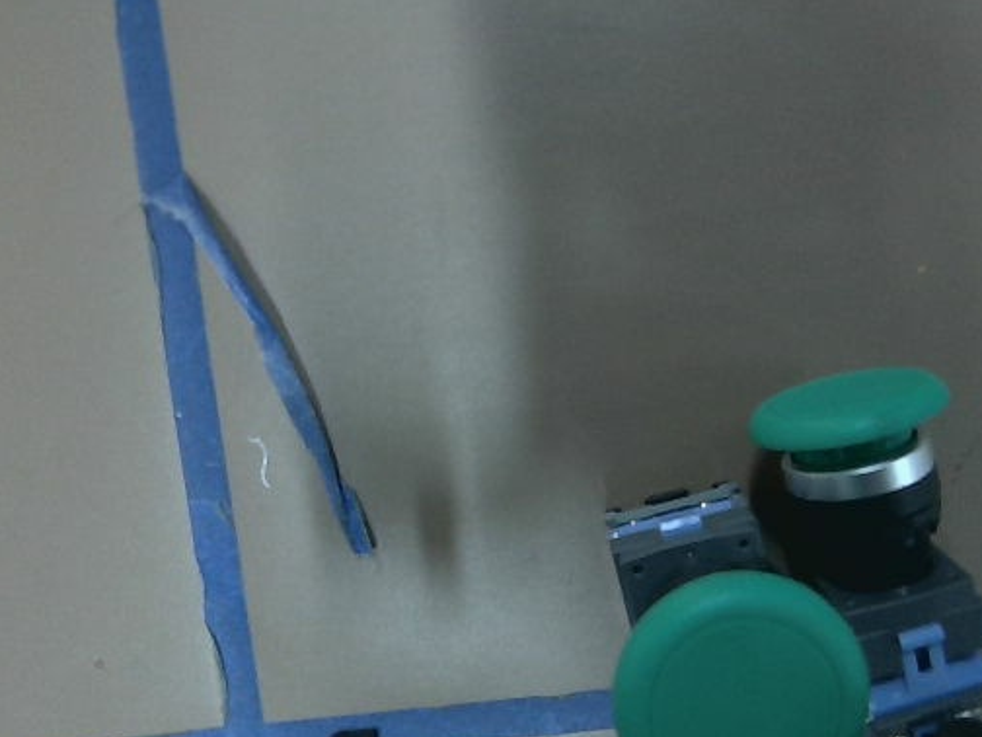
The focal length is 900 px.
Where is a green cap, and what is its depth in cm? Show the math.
Position in the image: (741, 685)
Edges: (614, 696), (868, 696)
Apparent size = 868 - 614 = 254 px
Physical size ≈ 3.7 cm
Depth = focal length · physical size / apparent size = 900 · 3.7 / 254 = 13.1 cm
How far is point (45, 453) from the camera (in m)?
0.204
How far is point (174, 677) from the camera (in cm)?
21.0
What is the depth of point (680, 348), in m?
0.203
